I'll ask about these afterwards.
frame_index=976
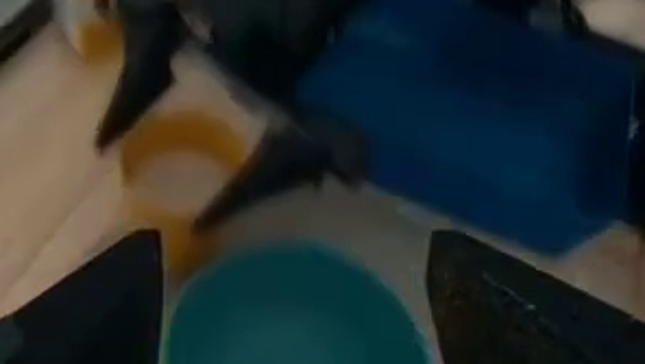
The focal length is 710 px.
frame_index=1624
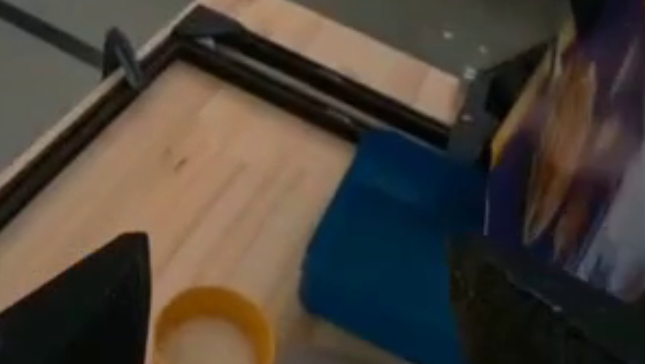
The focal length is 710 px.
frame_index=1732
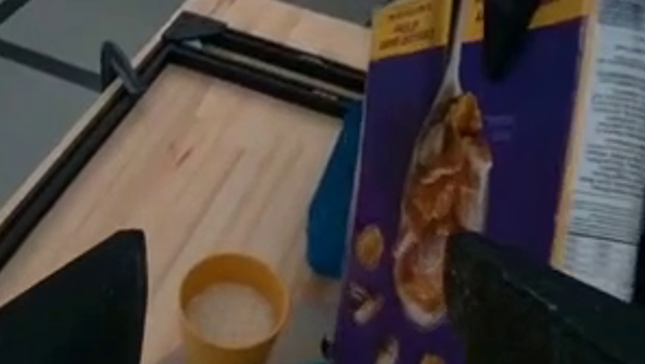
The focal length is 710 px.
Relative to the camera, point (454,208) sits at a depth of 37.7 cm.
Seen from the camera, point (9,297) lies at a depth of 57.9 cm.
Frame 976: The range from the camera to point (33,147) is 52.4 cm.
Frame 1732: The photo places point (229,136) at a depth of 75.5 cm.
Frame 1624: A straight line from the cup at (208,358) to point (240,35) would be 43.2 cm long.
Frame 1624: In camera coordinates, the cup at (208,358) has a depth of 46.8 cm.
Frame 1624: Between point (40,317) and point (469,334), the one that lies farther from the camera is point (469,334).
